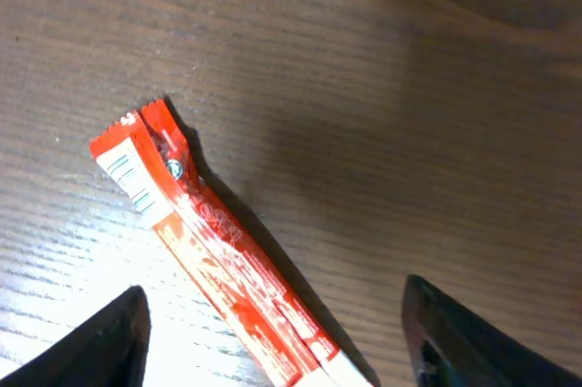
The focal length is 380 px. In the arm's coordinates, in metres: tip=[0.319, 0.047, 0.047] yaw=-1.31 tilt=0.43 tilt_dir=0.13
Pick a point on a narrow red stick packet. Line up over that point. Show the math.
Narrow red stick packet: at (139, 150)
Spot straight below the gripper: (259, 266)
Offset right in the image ≈ -0.044 m
Offset up in the image ≈ 0.044 m
Image right, in the arm's axes = (cos(yaw), sin(yaw)) = (cos(-1.31), sin(-1.31)) = (0.258, -0.966)
Image up, in the arm's axes = (-sin(yaw), cos(yaw)) = (0.966, 0.258)
Move = offset right * image right + offset up * image up = -0.044 * (0.258, -0.966) + 0.044 * (0.966, 0.258) = (0.031, 0.054) m
Goal = tip + move = (0.319, 0.047) + (0.031, 0.054) = (0.350, 0.101) m
Length of the move = sqrt(0.031^2 + 0.054^2) = 0.062 m
Lined up before the move (within 0.02 m)? 0.062 >= 0.02, so no
